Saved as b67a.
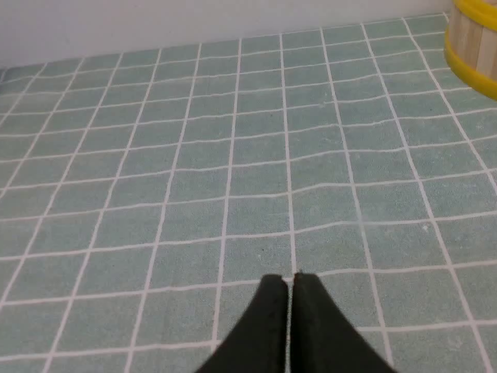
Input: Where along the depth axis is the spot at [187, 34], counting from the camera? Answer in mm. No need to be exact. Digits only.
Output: 556
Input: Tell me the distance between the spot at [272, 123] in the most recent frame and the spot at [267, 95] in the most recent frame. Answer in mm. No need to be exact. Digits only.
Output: 52
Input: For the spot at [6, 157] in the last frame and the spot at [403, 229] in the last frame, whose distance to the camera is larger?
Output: spot at [6, 157] in the last frame
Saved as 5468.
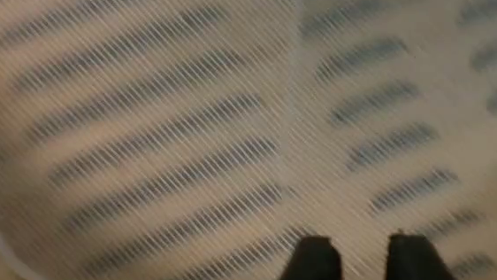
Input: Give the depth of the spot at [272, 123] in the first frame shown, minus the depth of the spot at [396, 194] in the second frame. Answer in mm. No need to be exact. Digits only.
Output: 175
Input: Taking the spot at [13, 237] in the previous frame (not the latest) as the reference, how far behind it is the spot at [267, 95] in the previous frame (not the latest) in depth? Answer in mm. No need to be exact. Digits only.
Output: 100
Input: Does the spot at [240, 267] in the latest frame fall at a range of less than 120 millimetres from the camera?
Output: No
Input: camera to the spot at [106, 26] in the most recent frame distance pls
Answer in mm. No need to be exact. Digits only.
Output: 235
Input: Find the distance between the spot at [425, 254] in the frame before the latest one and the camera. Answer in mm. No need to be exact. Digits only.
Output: 279
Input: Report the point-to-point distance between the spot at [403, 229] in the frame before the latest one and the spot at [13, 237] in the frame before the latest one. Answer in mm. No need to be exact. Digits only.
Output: 276
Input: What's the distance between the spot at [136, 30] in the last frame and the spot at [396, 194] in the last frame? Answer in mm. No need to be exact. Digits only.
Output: 90
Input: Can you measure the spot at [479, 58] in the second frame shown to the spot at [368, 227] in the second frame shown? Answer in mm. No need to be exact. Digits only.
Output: 62
